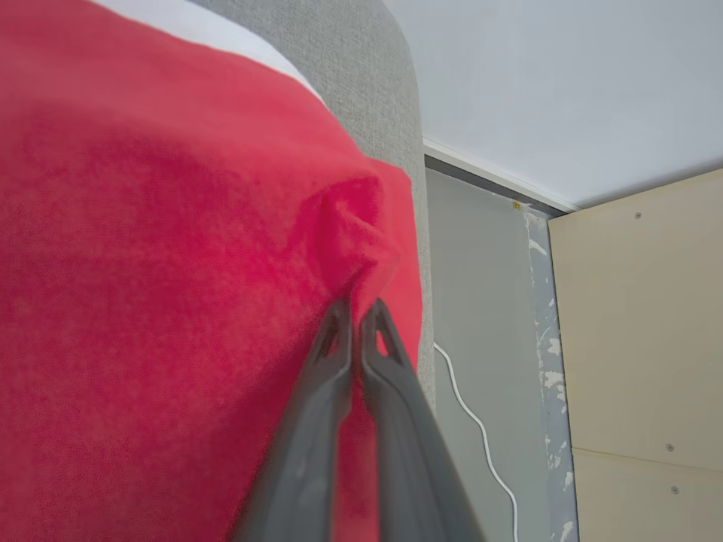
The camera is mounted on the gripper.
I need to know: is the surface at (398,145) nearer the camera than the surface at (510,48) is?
yes
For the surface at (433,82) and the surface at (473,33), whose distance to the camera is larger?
the surface at (433,82)
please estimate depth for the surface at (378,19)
29.5 cm
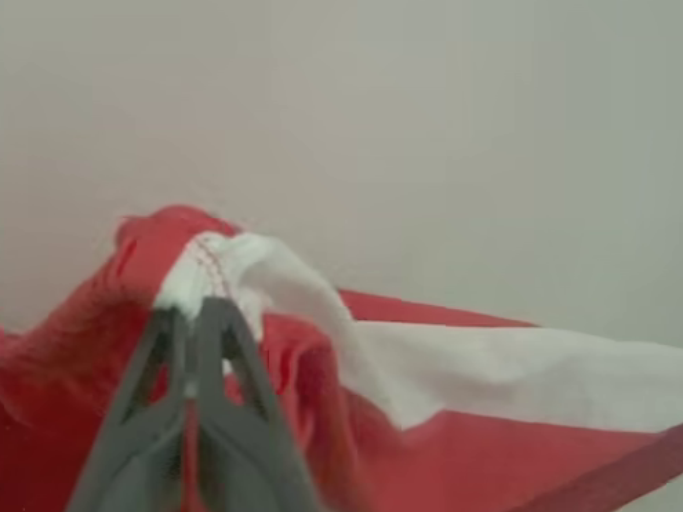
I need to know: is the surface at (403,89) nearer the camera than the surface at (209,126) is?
no
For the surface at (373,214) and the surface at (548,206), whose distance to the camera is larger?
the surface at (548,206)
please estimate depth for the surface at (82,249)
30.9 cm
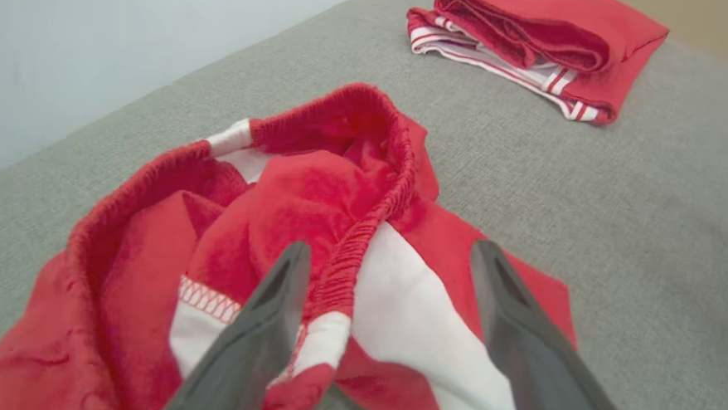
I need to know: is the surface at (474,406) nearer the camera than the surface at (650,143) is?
yes
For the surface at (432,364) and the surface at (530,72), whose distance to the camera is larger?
the surface at (530,72)
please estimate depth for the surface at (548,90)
30.1 cm
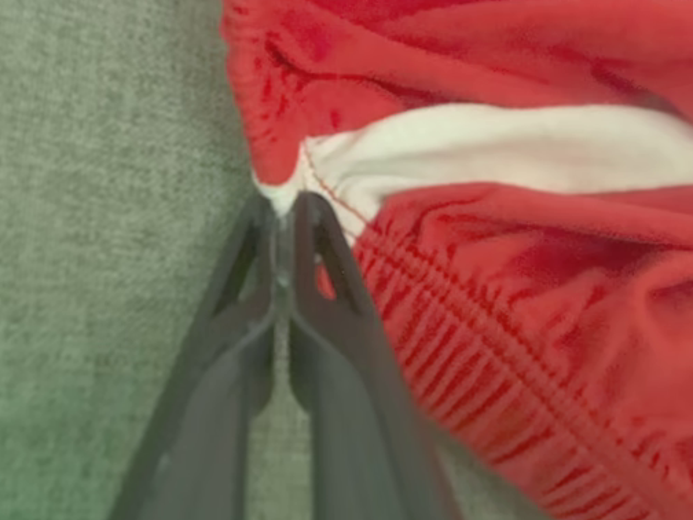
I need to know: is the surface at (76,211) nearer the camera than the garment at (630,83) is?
yes
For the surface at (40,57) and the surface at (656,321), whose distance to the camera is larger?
the surface at (656,321)
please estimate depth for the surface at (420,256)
11.3 cm
